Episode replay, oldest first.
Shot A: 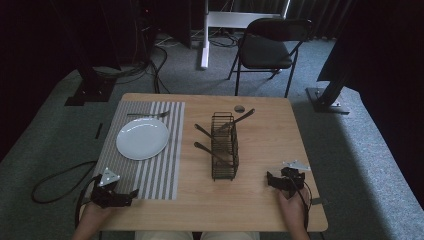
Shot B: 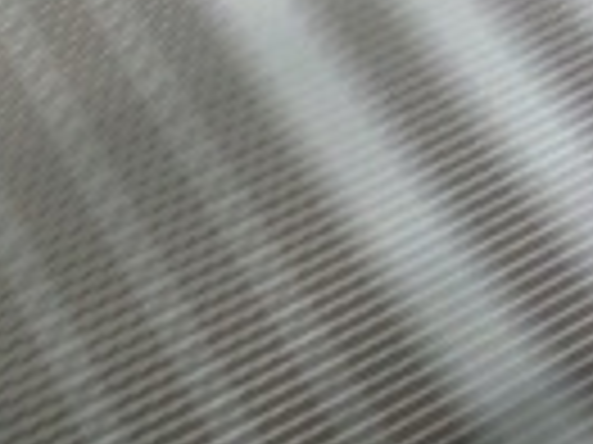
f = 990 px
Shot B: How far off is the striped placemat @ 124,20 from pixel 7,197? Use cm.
3.0

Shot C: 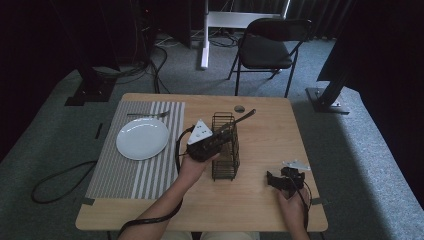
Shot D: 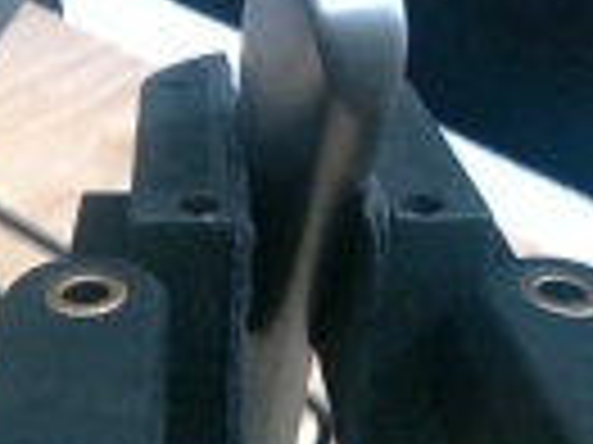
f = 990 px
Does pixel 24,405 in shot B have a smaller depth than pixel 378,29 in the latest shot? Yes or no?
no

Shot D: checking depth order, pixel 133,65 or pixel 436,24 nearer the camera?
pixel 133,65

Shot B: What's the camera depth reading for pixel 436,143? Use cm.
13.2

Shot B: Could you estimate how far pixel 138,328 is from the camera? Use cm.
11.8

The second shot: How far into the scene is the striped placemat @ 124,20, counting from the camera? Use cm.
13.2

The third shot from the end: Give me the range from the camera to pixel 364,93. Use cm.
13.3

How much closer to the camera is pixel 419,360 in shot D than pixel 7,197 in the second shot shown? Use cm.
3.7

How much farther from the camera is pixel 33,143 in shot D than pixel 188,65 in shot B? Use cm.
34.8

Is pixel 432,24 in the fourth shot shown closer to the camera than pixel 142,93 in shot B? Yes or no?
no

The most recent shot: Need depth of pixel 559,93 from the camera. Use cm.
126.8

